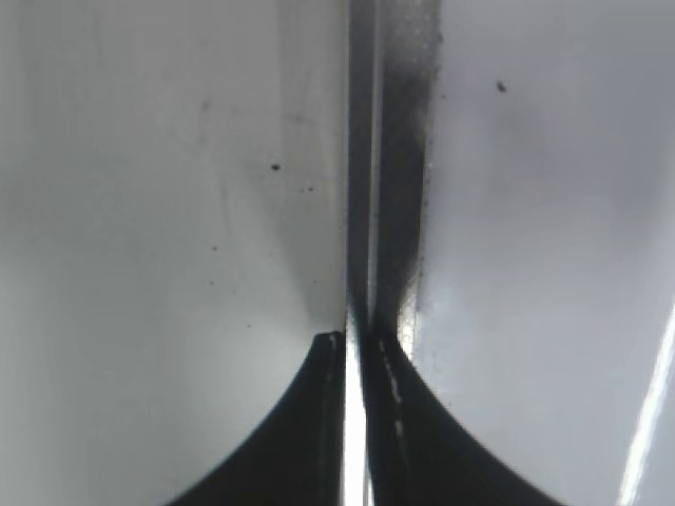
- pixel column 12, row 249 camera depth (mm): 121
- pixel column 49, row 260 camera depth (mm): 122
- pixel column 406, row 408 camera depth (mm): 86
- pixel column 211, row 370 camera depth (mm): 133
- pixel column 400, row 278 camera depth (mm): 119
